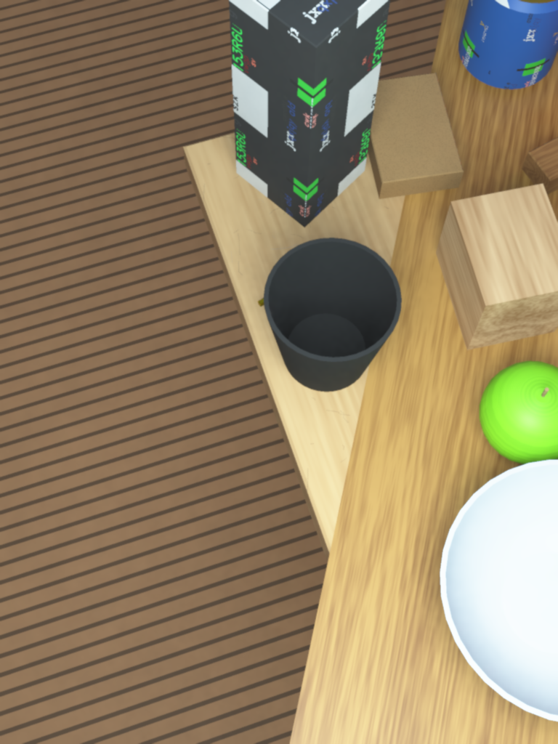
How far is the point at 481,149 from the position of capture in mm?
830

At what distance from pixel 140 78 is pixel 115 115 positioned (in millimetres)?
80

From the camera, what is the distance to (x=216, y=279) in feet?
5.351

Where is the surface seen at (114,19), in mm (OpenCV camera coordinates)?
(-271, -582, 1813)

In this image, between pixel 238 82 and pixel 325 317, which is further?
pixel 325 317

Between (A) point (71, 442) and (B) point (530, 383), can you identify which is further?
(A) point (71, 442)

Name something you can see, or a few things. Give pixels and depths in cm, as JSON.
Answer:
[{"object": "block", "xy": [501, 265], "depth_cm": 71.3}, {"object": "cup", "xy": [330, 310], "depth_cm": 76.9}]

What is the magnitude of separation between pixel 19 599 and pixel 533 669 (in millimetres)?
925

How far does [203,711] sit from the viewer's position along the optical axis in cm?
139.5

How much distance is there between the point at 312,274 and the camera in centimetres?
73.0

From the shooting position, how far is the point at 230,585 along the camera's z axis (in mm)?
1457

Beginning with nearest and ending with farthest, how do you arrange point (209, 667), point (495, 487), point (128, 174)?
point (495, 487)
point (209, 667)
point (128, 174)

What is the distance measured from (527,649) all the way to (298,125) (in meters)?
0.359

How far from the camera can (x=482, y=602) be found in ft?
2.268

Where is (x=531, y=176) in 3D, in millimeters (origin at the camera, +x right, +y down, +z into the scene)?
(187, -145, 816)

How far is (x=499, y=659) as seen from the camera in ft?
2.202

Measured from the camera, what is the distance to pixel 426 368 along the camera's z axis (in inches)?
29.97

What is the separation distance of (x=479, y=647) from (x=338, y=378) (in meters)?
0.189
